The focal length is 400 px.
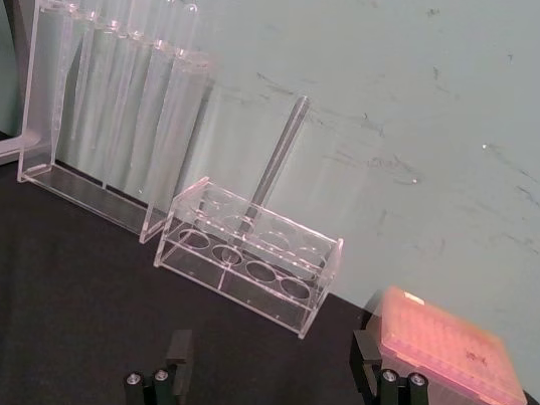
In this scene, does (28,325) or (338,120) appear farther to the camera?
(338,120)

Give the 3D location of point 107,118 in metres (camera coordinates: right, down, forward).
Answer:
(-0.181, -0.094, 0.436)

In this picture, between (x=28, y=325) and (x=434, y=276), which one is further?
(x=434, y=276)

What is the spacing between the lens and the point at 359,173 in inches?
15.25

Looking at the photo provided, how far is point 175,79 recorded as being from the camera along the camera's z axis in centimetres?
39.4

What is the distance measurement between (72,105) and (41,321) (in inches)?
10.43

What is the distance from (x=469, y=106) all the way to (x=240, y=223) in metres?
0.24

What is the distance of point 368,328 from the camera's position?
15.50 inches

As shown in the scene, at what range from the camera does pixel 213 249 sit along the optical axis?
1.329 feet

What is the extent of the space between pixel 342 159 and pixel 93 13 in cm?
26.1

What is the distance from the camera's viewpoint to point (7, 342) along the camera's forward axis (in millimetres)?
243

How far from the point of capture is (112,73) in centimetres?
41.5

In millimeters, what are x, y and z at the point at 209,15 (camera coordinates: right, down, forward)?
(-57, -176, 374)

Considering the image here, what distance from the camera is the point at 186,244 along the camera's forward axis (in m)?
0.39

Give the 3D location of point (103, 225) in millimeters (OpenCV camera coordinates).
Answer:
(-166, 23, 386)

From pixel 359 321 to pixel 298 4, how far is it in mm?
311

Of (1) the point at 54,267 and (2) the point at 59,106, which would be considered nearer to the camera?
(1) the point at 54,267

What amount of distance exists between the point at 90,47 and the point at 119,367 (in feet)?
1.05

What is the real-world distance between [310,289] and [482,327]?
0.596ft

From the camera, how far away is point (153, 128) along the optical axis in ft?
1.40

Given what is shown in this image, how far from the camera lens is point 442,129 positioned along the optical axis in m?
0.35
